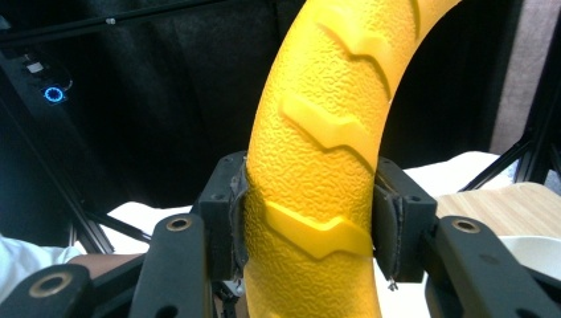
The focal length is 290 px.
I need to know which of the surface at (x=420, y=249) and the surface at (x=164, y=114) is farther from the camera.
The surface at (x=164, y=114)
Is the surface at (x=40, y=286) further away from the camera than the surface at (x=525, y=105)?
No
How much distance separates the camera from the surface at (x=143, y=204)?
56.5 inches
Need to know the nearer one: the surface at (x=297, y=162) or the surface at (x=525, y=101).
The surface at (x=297, y=162)
